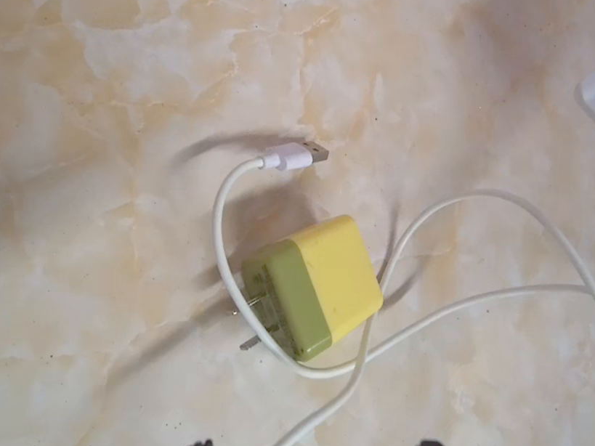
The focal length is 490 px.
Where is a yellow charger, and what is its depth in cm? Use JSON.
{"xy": [313, 293], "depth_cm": 18.5}
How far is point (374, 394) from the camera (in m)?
0.223
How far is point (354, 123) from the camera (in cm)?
24.7
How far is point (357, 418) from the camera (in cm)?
21.6
